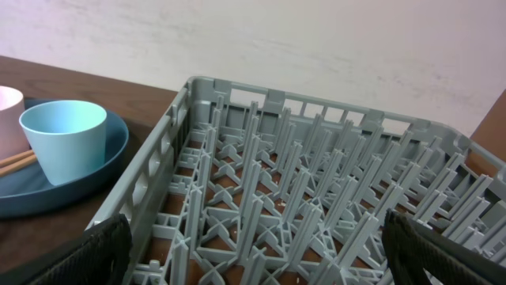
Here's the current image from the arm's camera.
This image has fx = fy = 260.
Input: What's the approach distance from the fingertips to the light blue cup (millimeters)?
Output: About 200 mm along the axis.
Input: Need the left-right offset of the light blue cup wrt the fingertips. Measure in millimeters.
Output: Estimate: 218 mm to the left.
